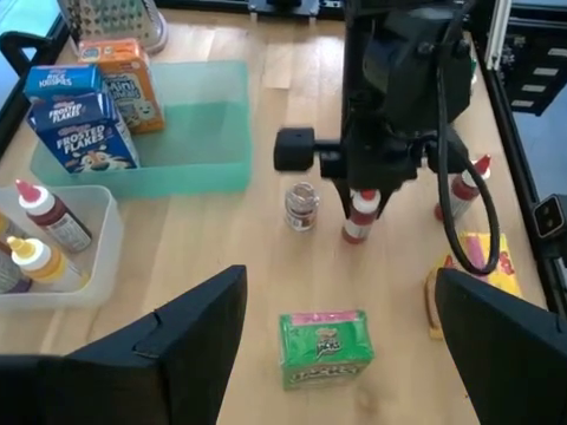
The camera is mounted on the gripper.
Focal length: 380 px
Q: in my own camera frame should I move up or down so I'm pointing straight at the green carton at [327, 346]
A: Down
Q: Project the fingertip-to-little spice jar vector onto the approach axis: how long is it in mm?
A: 324 millimetres
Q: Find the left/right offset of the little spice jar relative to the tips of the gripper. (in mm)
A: Left: 16 millimetres
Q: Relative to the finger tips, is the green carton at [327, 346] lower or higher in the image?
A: Lower
